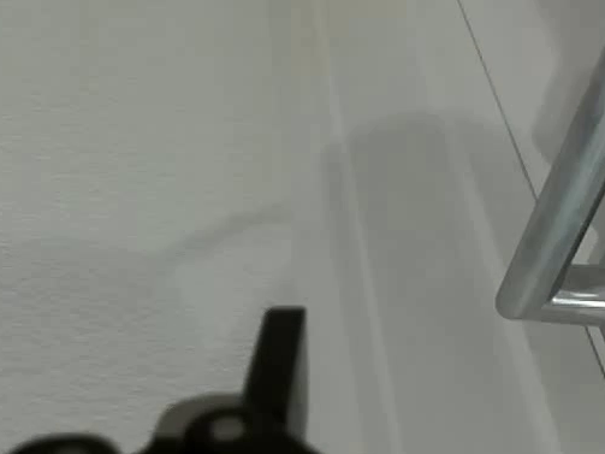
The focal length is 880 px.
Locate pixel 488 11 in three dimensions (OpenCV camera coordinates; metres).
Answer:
(0.109, -0.125, 0.509)

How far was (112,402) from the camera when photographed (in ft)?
1.54

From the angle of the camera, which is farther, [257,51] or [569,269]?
[257,51]

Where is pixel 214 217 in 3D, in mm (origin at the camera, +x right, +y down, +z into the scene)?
(-55, -6, 571)

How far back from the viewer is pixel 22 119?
603mm

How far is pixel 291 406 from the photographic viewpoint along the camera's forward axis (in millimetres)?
129

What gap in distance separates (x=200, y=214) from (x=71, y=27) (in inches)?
8.23

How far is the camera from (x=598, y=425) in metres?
0.33

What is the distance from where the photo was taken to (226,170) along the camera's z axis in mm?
603

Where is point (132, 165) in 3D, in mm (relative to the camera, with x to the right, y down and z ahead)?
(-110, -40, 592)

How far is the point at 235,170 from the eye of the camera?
0.60 metres

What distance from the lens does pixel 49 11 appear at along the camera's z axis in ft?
2.26

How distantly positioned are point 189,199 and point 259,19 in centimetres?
22.0

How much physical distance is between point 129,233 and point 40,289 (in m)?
0.07

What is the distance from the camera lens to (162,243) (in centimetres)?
54.9

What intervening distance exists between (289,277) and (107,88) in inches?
8.13

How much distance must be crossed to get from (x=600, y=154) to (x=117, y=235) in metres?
0.36

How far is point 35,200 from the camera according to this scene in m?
0.56

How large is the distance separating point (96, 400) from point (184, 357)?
0.05m
